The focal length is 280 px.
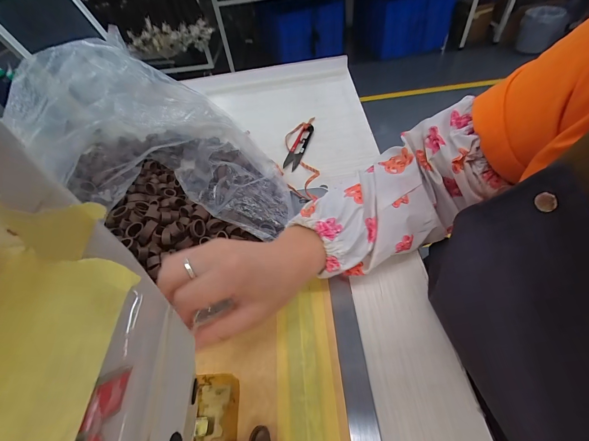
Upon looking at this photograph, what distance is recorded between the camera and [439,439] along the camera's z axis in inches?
8.16

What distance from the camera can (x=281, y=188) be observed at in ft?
1.173

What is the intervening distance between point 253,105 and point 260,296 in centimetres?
45.5

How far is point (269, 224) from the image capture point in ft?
1.035

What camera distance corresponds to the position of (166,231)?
0.307 meters

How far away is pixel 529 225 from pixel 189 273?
23.0 centimetres

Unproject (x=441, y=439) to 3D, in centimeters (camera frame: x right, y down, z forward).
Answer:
(10.8, 16.1, 20.7)

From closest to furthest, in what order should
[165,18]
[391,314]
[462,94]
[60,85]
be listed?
[391,314] → [60,85] → [165,18] → [462,94]

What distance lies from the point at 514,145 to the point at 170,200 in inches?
13.58

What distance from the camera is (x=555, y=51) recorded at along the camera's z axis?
20.3 cm

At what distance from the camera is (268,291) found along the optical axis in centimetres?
20.9

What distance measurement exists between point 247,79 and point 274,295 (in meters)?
0.529

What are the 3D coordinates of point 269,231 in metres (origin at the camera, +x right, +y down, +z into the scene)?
(-0.028, 0.013, 0.311)

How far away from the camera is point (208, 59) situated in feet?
7.955

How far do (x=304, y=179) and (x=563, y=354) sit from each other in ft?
1.006

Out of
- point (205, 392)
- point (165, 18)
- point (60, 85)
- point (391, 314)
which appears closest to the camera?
point (205, 392)

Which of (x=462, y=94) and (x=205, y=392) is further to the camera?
(x=462, y=94)

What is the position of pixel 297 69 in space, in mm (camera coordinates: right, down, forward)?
(7, -316, 589)

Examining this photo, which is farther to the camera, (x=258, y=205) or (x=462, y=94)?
(x=462, y=94)

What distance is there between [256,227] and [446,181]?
199 millimetres

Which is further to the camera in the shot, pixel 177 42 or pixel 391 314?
pixel 177 42

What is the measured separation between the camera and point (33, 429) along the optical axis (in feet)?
0.159

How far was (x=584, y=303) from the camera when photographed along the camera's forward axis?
160 mm
